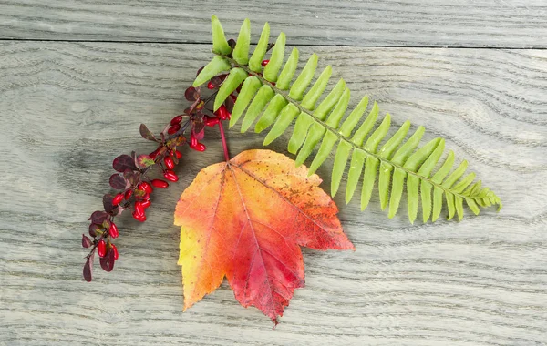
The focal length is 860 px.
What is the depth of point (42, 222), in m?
0.505
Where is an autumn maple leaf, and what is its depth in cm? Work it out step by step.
Location: (253, 228)
Edge pixels: (182, 274), (319, 183)
Size in pixels = sqrt((319 - 182)**2 + (274 - 183)**2) = 164 px
True size ~ 9.3 cm
Depth = focal length * true size / size in pixels = 860 * 9.3 / 164 = 48.8 cm
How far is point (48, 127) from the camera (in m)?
0.503
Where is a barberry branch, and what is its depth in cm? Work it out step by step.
Location: (149, 166)
Edge pixels: (84, 277), (224, 76)
Size in pixels = sqrt((224 - 84)**2 + (277 - 76)**2) = 245 px
True size ~ 13.7 cm
Depth = focal length * true size / size in pixels = 860 * 13.7 / 245 = 48.1 cm
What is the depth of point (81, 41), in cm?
50.4
